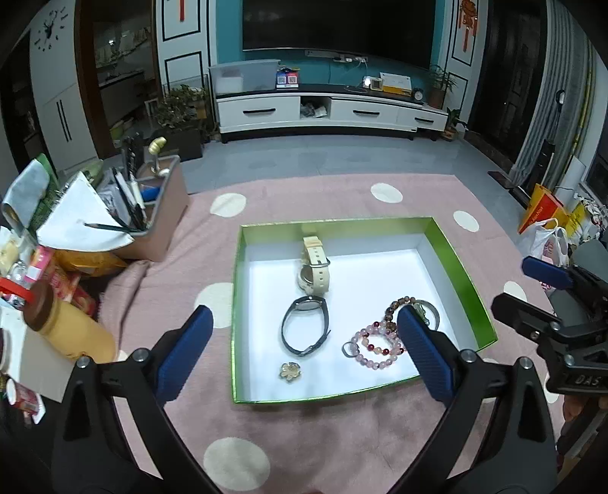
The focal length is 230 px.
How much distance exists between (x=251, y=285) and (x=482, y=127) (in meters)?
3.202

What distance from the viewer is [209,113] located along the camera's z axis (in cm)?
154.1

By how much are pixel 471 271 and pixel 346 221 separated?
256 mm

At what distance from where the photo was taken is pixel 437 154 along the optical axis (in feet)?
5.747

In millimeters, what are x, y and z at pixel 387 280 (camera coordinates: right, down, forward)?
(121, 57, 319)

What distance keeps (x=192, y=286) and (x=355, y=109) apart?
1.787 metres

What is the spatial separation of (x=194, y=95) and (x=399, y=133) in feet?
5.772

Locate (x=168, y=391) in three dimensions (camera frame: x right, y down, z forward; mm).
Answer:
(-49, 54, 61)

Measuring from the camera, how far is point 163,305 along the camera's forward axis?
0.276 m

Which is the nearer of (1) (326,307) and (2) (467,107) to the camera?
(1) (326,307)

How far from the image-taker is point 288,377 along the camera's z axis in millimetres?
216

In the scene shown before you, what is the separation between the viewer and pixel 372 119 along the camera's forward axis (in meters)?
1.674

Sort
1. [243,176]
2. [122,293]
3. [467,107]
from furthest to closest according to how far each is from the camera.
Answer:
[467,107]
[243,176]
[122,293]

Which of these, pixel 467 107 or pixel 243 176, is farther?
pixel 467 107

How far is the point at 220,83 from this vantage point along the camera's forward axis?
1284 mm

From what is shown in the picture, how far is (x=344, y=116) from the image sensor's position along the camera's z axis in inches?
64.15

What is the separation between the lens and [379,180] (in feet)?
1.648
